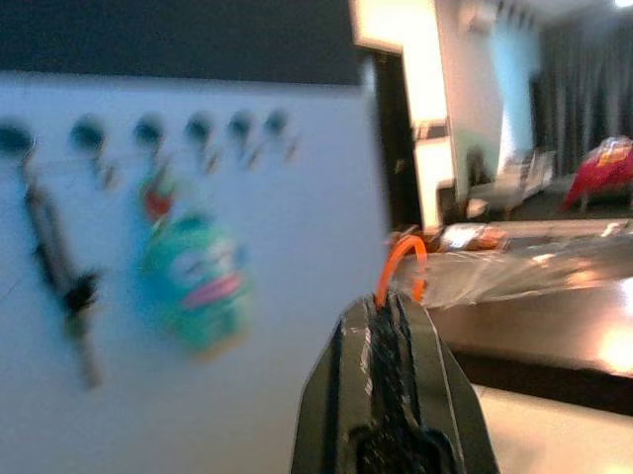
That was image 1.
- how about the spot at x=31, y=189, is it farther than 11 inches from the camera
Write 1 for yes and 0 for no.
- 0
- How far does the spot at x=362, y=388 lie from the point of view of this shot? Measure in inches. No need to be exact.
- 3 inches.
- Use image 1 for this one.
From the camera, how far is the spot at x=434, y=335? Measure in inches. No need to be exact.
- 3 inches.
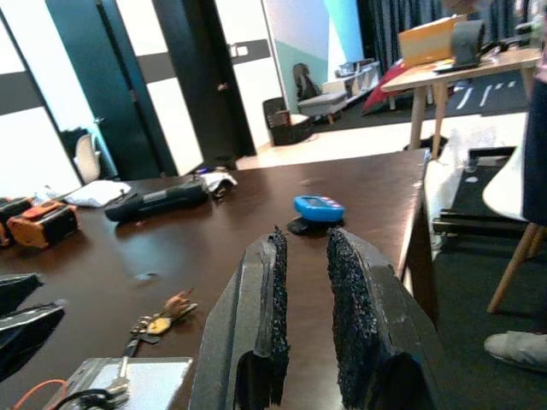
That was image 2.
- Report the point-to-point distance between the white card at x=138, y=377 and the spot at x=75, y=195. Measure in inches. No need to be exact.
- 31 inches.
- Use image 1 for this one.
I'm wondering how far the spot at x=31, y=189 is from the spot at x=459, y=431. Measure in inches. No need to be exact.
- 9 inches.
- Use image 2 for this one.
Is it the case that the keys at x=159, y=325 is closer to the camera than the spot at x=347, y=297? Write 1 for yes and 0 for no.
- 0
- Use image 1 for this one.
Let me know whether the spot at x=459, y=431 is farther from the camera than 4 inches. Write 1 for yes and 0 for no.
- 0
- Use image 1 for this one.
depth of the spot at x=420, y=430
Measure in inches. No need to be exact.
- 3 inches.
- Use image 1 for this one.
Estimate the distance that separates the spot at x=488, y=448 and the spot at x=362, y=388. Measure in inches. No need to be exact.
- 1 inch.
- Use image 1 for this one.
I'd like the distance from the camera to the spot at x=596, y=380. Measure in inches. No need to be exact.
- 18 inches.
